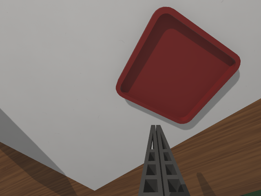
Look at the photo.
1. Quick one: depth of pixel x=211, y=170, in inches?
About 11.6 in.
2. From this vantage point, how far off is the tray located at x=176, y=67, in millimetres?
Maybe 189 mm.
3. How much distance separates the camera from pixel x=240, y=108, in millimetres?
It's about 217 mm away.
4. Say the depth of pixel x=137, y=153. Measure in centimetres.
Maybe 28.0 cm.
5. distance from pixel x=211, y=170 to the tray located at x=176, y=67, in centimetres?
Just about 23.7 cm.
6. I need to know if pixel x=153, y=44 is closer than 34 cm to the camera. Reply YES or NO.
YES
